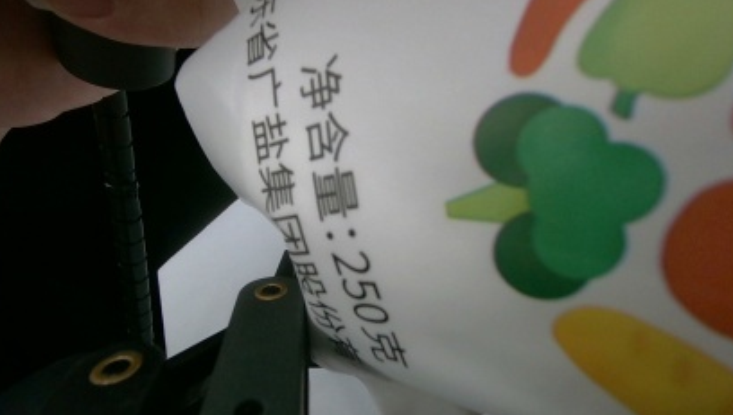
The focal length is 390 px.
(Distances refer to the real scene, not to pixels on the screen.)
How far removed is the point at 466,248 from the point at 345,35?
35 mm

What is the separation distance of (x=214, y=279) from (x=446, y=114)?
329 mm

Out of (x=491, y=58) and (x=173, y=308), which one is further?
(x=173, y=308)

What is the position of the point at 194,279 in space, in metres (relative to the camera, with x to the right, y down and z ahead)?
(-0.157, 0.066, 0.355)

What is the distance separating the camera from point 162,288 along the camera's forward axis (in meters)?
0.375

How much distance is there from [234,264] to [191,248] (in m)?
0.092

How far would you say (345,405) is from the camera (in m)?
0.194

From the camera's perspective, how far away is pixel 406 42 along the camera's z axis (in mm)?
52

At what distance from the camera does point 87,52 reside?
0.098m

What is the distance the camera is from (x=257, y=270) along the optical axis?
31.4 cm

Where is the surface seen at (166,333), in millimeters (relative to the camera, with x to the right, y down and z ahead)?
(-166, 104, 320)

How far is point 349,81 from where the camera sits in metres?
0.058

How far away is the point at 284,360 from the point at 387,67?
5.2cm

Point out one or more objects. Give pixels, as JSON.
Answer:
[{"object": "white salt bag", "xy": [525, 173]}]

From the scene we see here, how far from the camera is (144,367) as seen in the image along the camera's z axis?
2.61 inches

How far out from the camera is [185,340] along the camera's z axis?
0.298m

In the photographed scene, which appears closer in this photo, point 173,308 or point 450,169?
point 450,169

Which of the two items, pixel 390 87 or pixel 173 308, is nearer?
pixel 390 87
